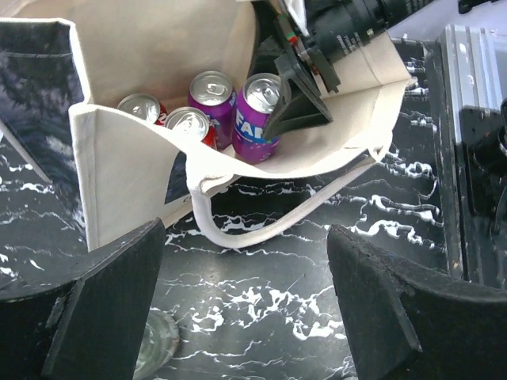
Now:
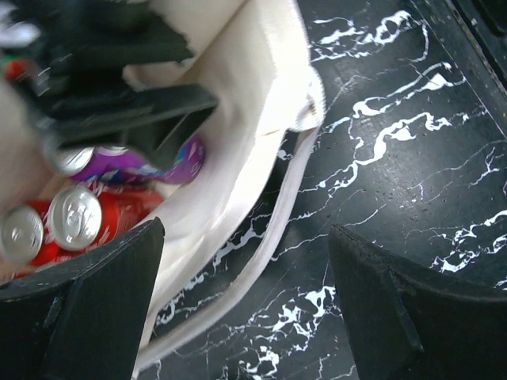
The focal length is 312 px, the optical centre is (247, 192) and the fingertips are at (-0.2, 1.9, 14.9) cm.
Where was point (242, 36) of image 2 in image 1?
[358, 104]
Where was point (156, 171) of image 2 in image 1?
[258, 137]
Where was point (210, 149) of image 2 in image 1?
[280, 153]
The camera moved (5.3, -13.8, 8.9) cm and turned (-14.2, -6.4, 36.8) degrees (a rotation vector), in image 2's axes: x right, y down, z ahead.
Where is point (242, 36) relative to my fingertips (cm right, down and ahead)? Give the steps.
Same point in image 1: (358, 104)
Lens distortion: small
With the camera's turn undone = (358, 104) rotated by (14.2, 6.4, -36.8) degrees = (298, -61)
Shift in y = -61 - 36 = -97 px
Pixels from centre = -61 - 192 = -253 px
Depth = (focal length * move down - pixels from centre * move ahead) / shift = (312 * (-13.8) - (-253) * 8.9) / (-97) = (-4305.6 - (-2251.7)) / (-97) = -2053.9 / (-97) = 21.2 cm
Right of the camera = (x - centre x) * depth / focal length = (242 - 247) * 21.2 / 312 = -0.3 cm
Down from the camera = (y - centre y) * depth / focal length = (36 - 192) * 21.2 / 312 = -10.6 cm
Offset = (right, down, depth) - fingertips = (-0.3, -10.6, 21.2) - (-0.2, 1.9, 14.9) = (-0.1, -12.5, 6.3) cm
If I closed now, would that point be between the fingertips? no
